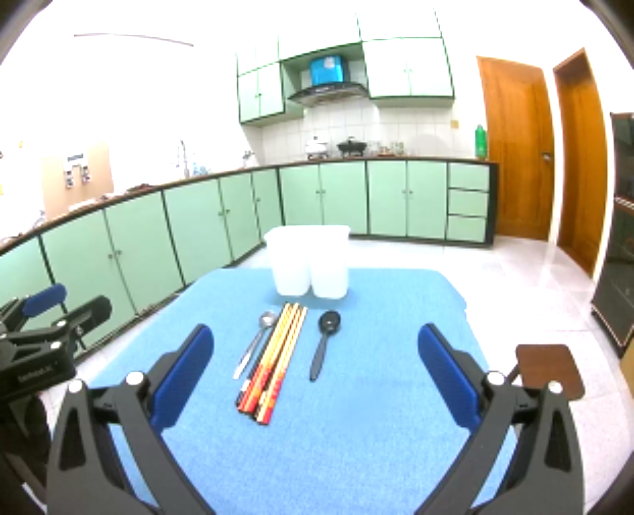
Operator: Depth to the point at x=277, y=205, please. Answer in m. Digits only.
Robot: 2.56
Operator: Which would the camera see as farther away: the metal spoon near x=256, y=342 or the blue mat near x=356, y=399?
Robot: metal spoon
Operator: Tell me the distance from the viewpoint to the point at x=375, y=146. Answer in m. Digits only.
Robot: 2.11
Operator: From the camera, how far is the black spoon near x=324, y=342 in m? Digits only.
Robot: 0.35
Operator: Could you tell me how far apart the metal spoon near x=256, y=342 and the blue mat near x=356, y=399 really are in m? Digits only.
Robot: 0.18
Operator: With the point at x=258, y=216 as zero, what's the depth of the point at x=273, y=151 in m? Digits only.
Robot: 0.70
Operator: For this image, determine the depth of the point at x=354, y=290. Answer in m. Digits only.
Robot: 0.49
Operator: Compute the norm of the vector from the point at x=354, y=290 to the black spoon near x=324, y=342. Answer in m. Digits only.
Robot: 0.17
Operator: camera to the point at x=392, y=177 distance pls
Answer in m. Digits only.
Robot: 2.02
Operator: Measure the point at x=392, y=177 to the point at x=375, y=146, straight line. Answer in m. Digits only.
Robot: 0.37
